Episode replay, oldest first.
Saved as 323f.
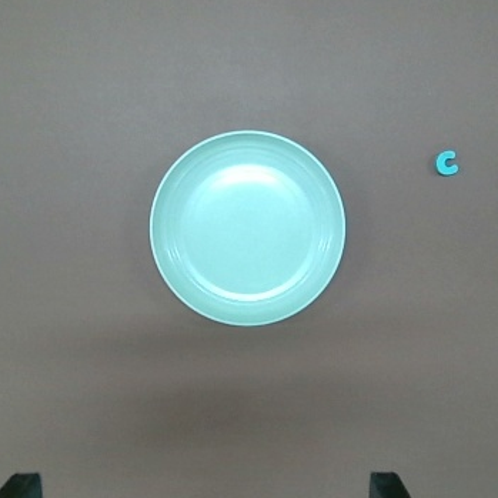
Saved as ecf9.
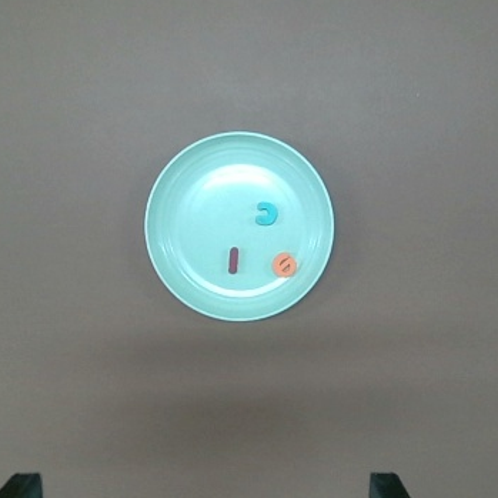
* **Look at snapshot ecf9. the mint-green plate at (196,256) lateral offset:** Left by 0.041m
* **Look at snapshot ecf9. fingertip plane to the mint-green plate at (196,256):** 0.441m
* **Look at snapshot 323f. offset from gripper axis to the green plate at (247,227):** Right by 0.015m, up by 0.076m
